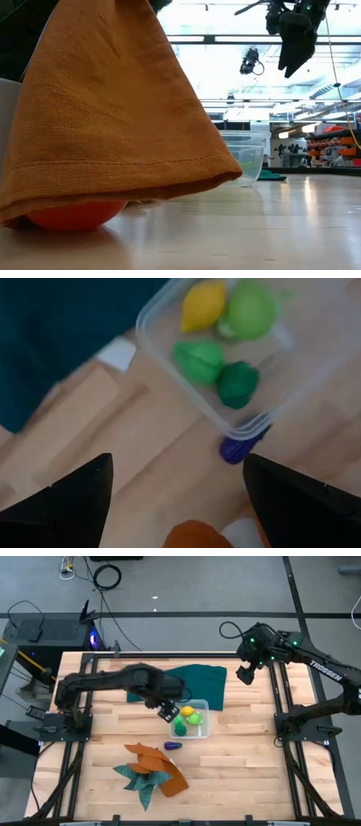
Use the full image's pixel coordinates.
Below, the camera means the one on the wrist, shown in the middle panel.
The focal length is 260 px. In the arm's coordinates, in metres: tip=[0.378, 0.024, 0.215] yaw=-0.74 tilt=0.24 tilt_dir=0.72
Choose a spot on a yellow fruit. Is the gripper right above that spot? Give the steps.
Yellow fruit: pixel (203, 303)
Where the gripper would land: (159, 419)
Gap right in the picture ≈ 0.045 m
Gap up in the picture ≈ 0.126 m
Picture right, in the arm's axes = (cos(yaw), sin(yaw)) = (cos(-0.74), sin(-0.74)) = (0.738, -0.674)
Picture up, in the arm's axes = (-sin(yaw), cos(yaw)) = (0.674, 0.738)
Move = gap right × picture right + gap up × picture up = 0.045 × (0.738, -0.674) + 0.126 × (0.674, 0.738) = (0.118, 0.063) m
New position = tip + move = (0.378, 0.024) + (0.118, 0.063) = (0.496, 0.087) m
Length of the move = √(0.118² + 0.063²) = 0.134 m
Lined up (within 0.02 m)? 0.134 ≥ 0.02, so no
